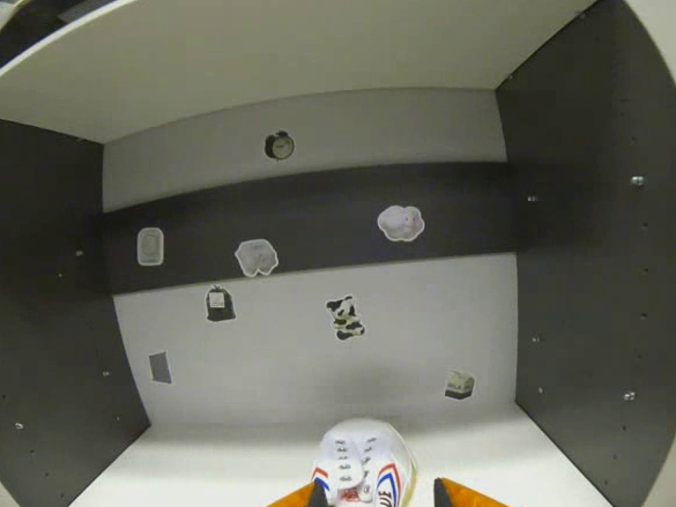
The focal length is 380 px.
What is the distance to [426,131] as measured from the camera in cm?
39.3

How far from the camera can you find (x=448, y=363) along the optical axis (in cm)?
40.5

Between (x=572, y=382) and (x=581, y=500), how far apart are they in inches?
4.99

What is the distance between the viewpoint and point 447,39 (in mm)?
268

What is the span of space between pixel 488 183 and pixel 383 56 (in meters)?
0.20

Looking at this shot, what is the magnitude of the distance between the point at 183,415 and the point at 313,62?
0.51 meters

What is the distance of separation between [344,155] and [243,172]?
0.387ft

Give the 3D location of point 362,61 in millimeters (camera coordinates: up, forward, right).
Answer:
(220, 320, 18)

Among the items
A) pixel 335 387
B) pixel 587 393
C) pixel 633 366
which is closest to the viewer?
pixel 633 366

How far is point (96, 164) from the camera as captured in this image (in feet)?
1.31

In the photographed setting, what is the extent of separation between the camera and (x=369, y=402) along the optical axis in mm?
414

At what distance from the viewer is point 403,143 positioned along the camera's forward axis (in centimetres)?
39.6

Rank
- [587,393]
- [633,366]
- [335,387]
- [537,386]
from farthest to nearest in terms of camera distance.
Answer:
[335,387]
[537,386]
[587,393]
[633,366]

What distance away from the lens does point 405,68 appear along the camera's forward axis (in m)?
0.34

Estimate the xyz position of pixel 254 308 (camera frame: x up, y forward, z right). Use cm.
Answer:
(-7.1, 41.7, -9.8)

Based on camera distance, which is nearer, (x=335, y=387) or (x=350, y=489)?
(x=350, y=489)

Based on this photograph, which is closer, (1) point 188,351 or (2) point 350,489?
(2) point 350,489

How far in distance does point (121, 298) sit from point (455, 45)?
50.2cm

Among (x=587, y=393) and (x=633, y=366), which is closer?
(x=633, y=366)

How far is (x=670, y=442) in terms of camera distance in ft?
0.41

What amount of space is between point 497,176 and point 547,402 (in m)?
0.29

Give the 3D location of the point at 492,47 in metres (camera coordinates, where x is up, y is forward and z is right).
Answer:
(0.231, 0.274, 0.136)

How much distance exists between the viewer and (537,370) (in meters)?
0.34
